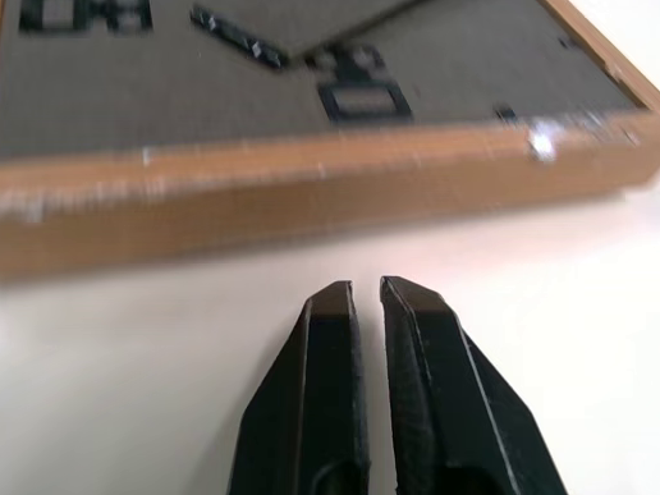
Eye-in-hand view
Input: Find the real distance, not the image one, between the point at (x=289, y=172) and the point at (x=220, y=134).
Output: 0.017 m.
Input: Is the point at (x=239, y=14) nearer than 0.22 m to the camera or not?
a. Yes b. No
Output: a
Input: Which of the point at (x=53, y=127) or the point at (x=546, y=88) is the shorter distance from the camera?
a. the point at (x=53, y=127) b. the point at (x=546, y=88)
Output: a
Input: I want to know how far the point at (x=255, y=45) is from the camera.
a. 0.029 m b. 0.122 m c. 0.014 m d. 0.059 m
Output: b
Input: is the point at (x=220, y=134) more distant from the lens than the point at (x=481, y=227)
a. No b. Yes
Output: a
